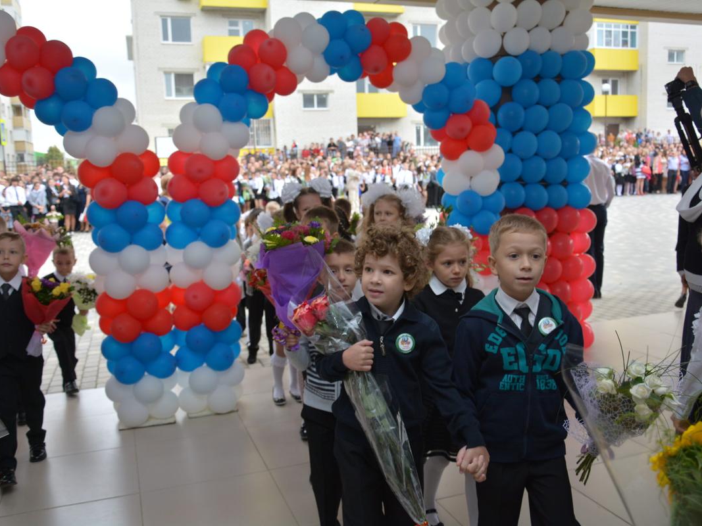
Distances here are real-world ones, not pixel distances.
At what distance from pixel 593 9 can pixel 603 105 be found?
98.2 ft

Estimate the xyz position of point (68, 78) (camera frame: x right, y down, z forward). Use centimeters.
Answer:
(-185, -121, 422)

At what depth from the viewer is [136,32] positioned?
27.8 m

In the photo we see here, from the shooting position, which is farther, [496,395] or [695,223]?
[695,223]

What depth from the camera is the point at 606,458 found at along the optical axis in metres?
1.52

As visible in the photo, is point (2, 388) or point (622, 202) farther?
point (622, 202)

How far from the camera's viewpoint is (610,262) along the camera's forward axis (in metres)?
11.7

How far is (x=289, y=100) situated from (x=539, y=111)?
25.9 m

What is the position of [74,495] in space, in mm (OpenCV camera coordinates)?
(-1658, 1393, 3859)

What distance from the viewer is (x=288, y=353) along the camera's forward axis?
305cm

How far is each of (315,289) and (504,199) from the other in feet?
11.0

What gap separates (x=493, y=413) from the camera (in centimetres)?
234

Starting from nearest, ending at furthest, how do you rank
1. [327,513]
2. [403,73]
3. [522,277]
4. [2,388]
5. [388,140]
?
[522,277] < [327,513] < [2,388] < [403,73] < [388,140]

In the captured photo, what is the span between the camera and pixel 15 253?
13.5ft

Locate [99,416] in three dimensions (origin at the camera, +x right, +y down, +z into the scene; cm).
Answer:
(-202, 123, 517)

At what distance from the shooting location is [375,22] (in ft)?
16.7

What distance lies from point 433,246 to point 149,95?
1083 inches

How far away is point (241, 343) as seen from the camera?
7354 millimetres

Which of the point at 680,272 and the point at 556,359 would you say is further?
the point at 680,272

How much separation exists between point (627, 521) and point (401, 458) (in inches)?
52.7

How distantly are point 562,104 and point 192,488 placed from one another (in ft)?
14.9

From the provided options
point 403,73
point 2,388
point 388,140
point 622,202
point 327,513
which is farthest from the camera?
point 388,140

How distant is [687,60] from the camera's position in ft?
116
